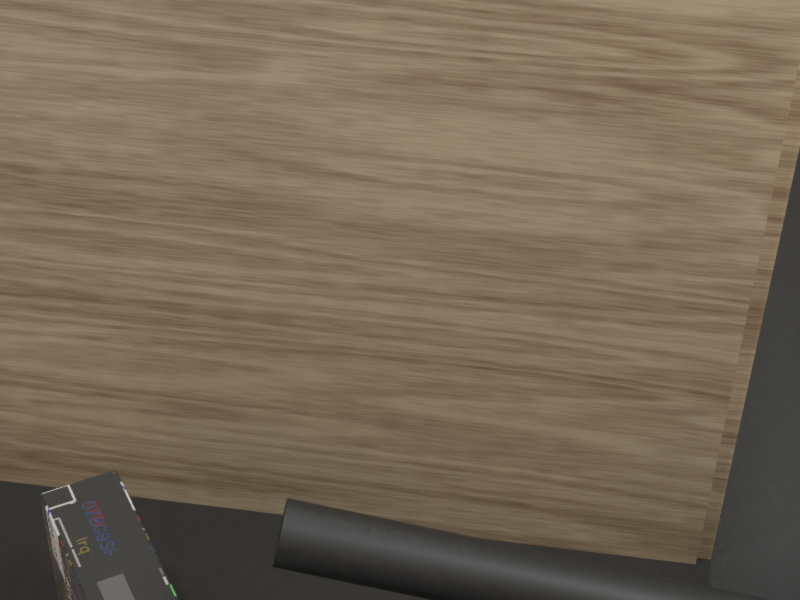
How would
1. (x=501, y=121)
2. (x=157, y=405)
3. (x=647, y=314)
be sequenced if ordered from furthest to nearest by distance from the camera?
(x=157, y=405) → (x=647, y=314) → (x=501, y=121)

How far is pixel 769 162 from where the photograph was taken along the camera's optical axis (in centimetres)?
54.3

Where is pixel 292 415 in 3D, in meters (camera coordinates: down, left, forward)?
(0.043, 0.040, 0.649)

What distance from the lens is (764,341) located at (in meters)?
0.769

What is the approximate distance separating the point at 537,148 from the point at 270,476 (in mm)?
194

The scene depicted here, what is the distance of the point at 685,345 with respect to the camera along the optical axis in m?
0.598

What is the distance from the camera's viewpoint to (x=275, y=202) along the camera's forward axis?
581mm

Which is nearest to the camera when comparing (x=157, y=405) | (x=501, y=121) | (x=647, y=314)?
(x=501, y=121)

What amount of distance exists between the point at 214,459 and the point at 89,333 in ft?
0.245

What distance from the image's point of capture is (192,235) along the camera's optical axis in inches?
23.48

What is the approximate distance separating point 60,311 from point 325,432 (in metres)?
0.109

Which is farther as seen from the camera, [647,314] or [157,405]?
[157,405]

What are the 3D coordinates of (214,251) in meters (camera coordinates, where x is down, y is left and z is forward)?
(-0.017, 0.065, 0.600)

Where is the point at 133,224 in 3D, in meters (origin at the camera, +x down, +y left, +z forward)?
(-0.026, 0.092, 0.597)

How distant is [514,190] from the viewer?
56.4cm

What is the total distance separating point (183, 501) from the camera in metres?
0.690

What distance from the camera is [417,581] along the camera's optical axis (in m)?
0.523

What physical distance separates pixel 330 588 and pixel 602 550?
0.108 meters

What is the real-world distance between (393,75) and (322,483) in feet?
0.640

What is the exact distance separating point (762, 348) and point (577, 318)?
196 millimetres

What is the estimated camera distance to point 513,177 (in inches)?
22.07

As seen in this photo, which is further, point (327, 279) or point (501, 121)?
point (327, 279)
